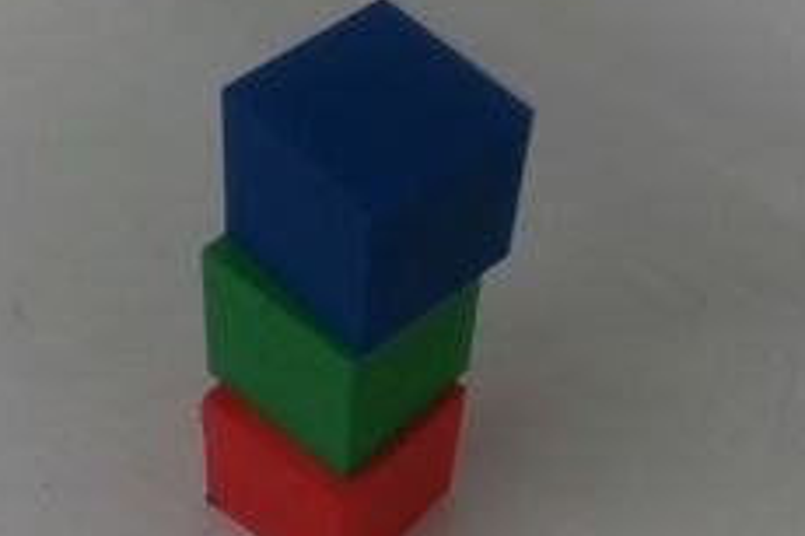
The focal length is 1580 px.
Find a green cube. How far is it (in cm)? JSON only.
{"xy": [337, 397], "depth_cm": 36.8}
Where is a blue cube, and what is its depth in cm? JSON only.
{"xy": [376, 134], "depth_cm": 32.8}
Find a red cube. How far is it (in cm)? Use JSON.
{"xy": [327, 520], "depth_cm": 40.5}
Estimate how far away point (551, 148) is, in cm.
54.1
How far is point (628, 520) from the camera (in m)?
0.450
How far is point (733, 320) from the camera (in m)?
0.499
